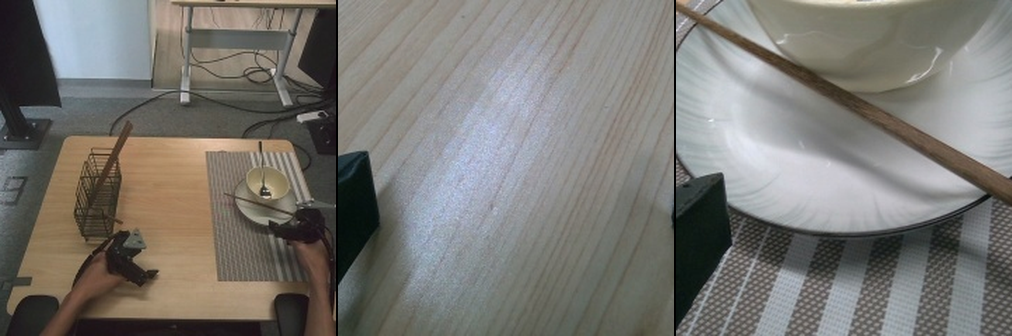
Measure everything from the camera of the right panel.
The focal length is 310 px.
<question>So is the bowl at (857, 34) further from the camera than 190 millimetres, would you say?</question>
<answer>no</answer>
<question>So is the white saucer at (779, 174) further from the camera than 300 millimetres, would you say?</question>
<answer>no</answer>
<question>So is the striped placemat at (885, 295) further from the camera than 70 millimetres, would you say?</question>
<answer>yes</answer>
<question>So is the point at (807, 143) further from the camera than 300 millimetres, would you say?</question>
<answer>no</answer>
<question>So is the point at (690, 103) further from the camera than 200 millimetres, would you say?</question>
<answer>no</answer>
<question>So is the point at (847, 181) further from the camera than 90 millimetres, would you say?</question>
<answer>yes</answer>
